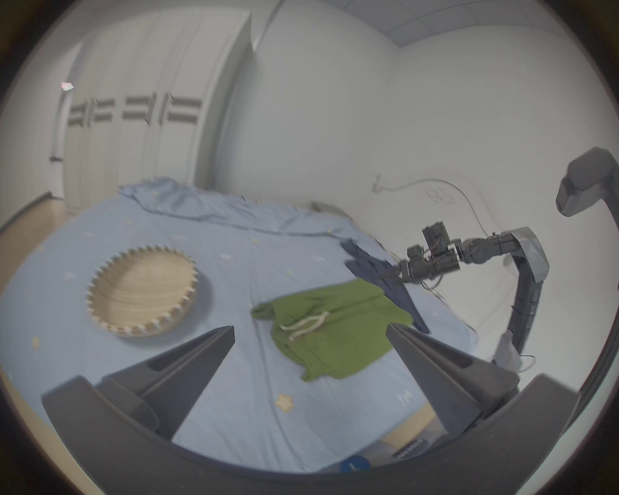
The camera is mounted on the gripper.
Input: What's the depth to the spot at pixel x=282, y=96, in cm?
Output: 128.7 centimeters
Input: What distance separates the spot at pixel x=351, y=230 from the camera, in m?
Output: 1.197 meters
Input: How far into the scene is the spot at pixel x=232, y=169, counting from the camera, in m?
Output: 1.518 meters
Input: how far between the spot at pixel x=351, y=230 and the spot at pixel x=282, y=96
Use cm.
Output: 147.8 centimeters
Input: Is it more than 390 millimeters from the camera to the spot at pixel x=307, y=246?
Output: yes
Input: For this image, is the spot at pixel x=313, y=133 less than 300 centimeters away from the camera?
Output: yes
